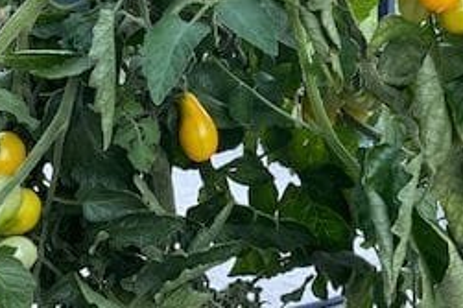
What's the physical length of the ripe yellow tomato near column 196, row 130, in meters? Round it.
approx. 0.04 metres
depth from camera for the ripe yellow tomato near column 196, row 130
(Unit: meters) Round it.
approx. 0.93 metres
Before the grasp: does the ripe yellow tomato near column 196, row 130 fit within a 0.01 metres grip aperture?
nope
